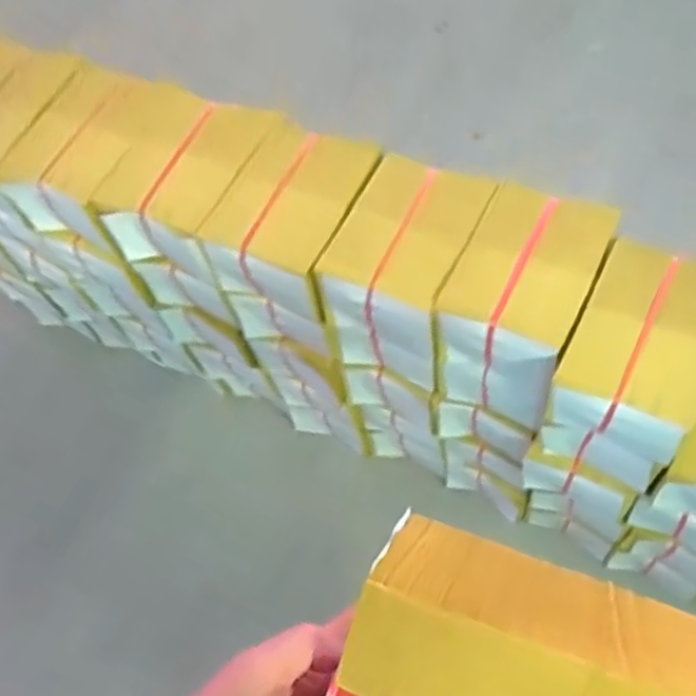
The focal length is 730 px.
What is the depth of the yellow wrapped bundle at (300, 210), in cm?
99.5
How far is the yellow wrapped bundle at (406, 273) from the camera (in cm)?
101.6
